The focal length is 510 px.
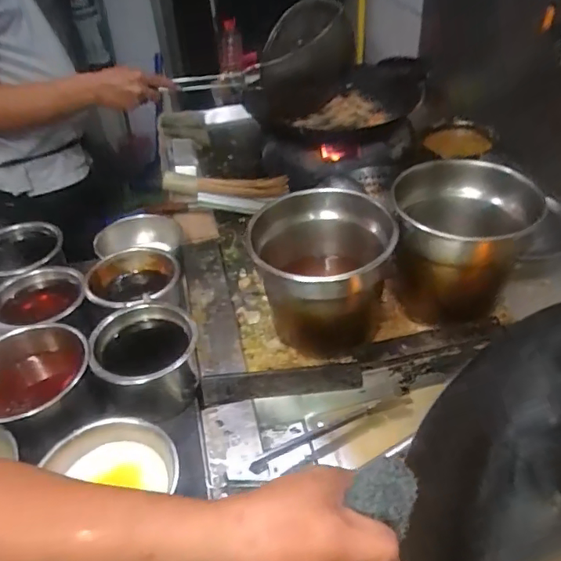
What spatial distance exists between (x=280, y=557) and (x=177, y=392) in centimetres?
52.8

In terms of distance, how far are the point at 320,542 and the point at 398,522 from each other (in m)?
0.06

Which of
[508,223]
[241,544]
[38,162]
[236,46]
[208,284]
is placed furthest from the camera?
[236,46]

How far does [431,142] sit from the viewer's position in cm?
125.3

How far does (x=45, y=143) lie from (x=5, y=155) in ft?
0.30

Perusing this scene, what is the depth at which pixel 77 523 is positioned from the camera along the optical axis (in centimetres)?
29.3

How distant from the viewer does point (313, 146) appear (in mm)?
1289

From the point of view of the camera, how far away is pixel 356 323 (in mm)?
816

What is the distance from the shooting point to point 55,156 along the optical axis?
46.62 inches

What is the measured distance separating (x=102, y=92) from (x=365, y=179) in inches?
23.36

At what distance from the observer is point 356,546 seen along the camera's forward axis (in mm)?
285

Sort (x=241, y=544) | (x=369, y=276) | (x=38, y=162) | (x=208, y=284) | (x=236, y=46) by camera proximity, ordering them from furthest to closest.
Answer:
(x=236, y=46) > (x=38, y=162) > (x=208, y=284) > (x=369, y=276) > (x=241, y=544)

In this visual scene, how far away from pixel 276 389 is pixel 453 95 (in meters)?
1.36

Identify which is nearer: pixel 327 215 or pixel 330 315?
pixel 330 315

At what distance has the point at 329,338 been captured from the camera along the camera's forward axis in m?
0.83

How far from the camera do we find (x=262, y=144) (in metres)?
1.33

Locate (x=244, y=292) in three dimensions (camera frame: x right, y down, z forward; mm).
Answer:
(-72, 25, 1026)

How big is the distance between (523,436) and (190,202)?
0.97 m

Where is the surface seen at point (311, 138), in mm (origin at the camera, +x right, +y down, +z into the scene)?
(78, -358, 1277)

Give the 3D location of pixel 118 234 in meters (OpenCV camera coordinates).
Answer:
(-0.341, -0.097, 1.070)

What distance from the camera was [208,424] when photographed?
30.05 inches

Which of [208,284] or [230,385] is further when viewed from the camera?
[208,284]

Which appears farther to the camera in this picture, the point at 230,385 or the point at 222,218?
the point at 222,218
